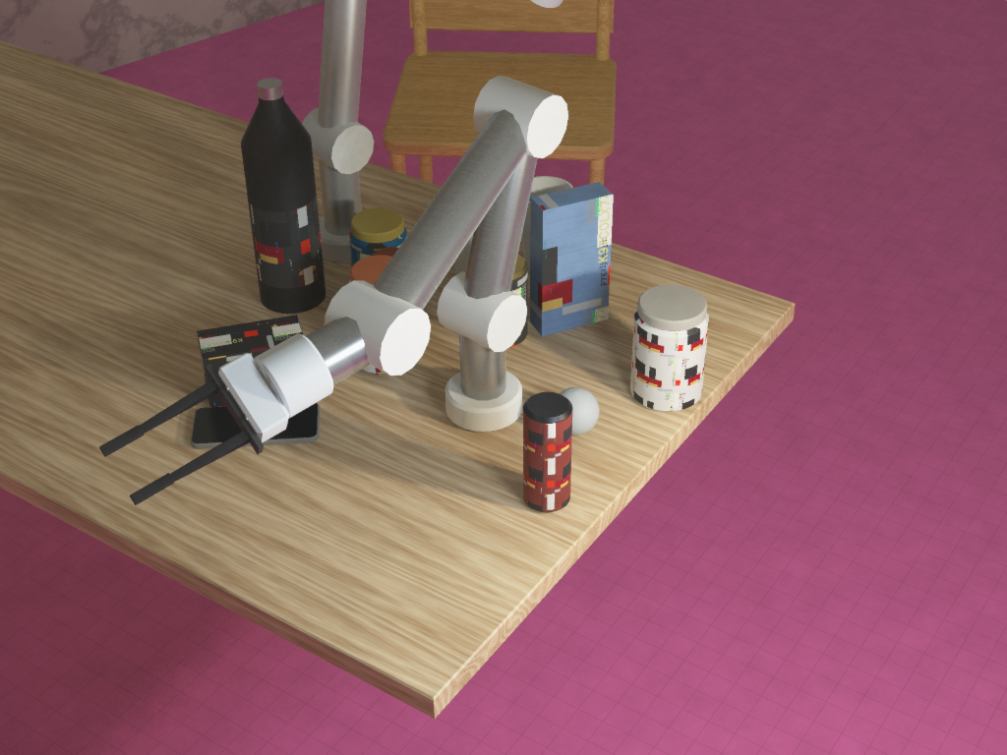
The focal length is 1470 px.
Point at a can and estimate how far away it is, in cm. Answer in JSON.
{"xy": [547, 451], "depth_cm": 157.3}
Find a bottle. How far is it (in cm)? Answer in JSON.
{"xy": [282, 204], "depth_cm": 185.1}
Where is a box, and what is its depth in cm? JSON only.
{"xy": [569, 258], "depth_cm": 184.8}
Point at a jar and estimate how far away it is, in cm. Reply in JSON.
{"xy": [669, 348], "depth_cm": 171.1}
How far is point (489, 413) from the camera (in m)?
1.73
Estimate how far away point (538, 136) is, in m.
1.58
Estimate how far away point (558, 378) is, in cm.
182.9
